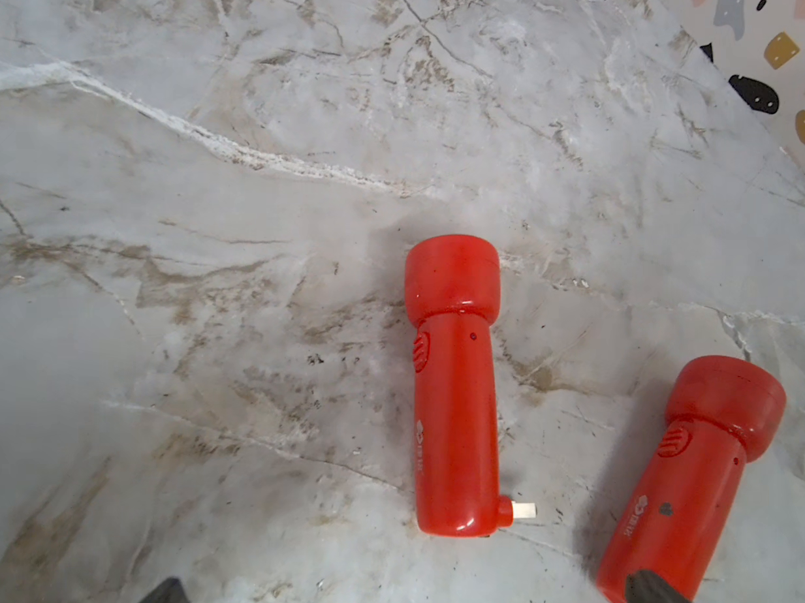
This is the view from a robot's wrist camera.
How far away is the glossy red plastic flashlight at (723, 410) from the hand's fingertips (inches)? 7.2
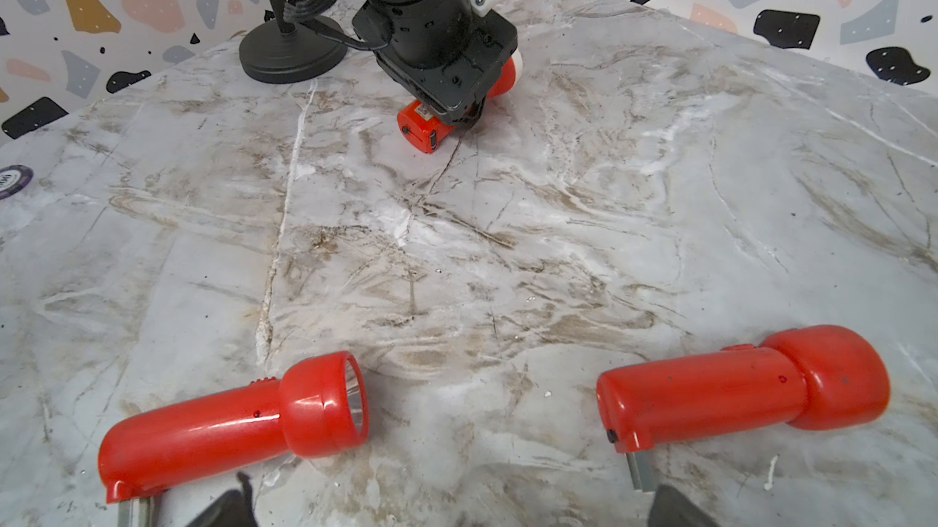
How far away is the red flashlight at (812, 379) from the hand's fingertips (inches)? 7.4
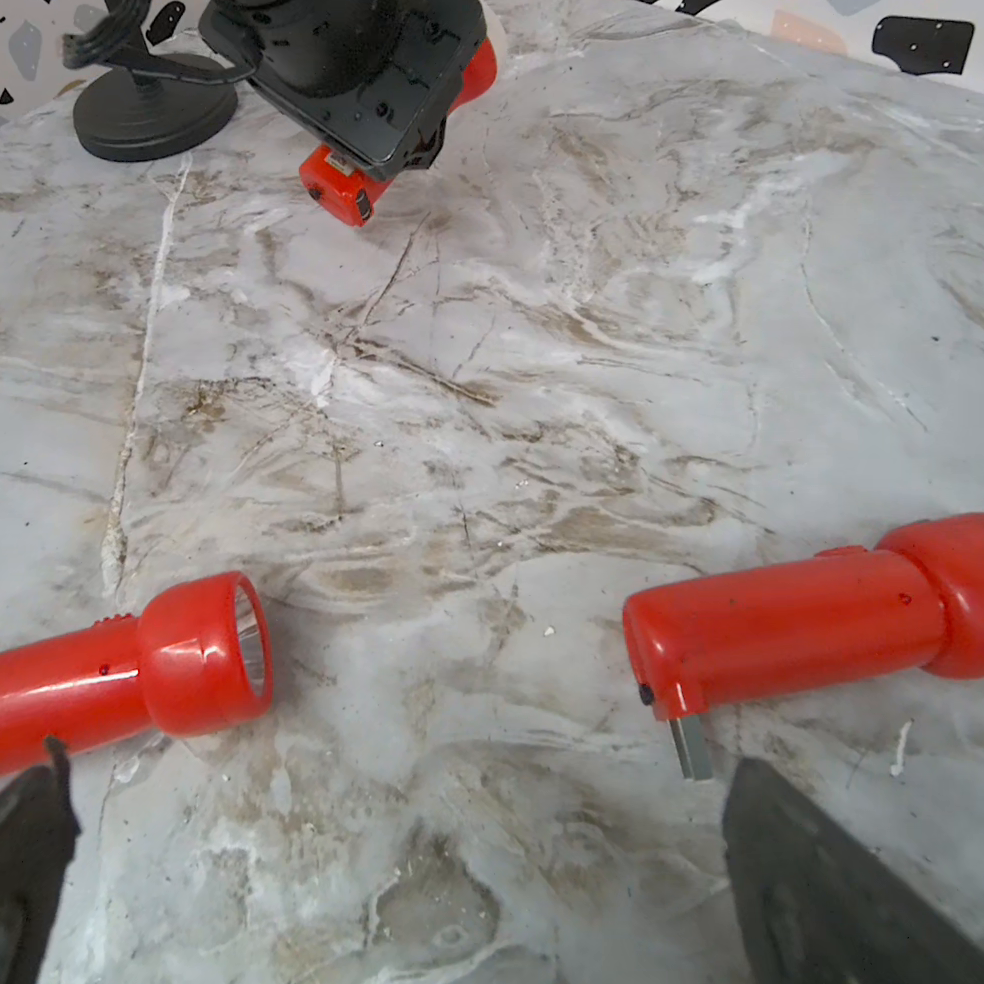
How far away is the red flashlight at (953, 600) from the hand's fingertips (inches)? 7.6
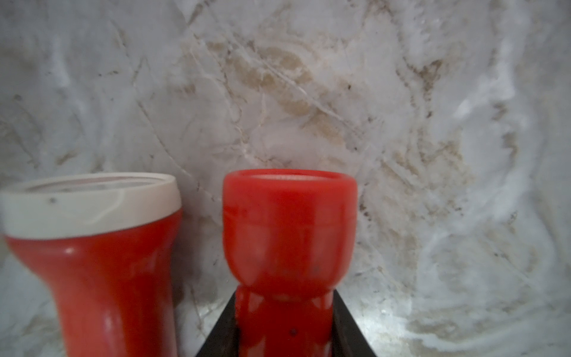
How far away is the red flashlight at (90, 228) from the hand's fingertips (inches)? 3.1
